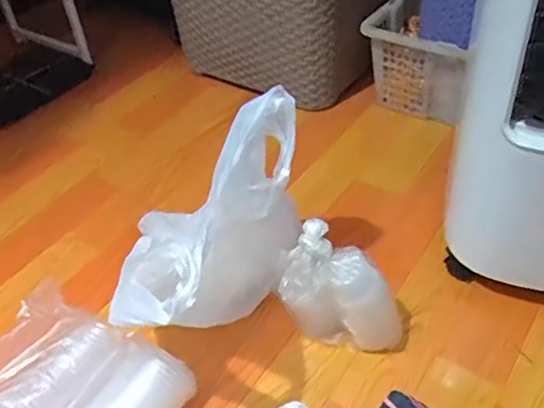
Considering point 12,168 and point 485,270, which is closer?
point 485,270

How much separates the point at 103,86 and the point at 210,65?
0.262m

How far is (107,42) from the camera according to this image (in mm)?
1208

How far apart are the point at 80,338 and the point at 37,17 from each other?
2.657 feet

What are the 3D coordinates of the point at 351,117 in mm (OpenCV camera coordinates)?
(150, -164, 1094)

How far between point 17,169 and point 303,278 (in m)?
0.688

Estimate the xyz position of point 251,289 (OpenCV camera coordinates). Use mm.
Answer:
(-26, 110, 746)

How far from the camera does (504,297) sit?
2.377 ft

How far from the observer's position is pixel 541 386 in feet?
2.128

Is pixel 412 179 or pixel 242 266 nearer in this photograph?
pixel 242 266

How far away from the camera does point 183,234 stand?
1.831 feet

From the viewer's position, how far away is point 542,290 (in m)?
0.692

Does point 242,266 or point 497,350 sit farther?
point 242,266

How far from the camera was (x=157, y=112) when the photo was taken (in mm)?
1120

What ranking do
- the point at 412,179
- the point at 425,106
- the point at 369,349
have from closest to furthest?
the point at 369,349
the point at 425,106
the point at 412,179

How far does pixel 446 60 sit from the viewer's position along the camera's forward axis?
0.890 m

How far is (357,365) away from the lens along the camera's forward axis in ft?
2.260

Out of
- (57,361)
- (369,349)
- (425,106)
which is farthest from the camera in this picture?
(425,106)

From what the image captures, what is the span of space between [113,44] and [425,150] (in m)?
0.675

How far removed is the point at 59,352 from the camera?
2.043 feet

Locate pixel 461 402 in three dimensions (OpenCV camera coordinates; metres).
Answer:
(0.211, 0.221, 0.642)

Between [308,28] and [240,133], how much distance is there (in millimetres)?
411

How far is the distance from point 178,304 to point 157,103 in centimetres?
71.2
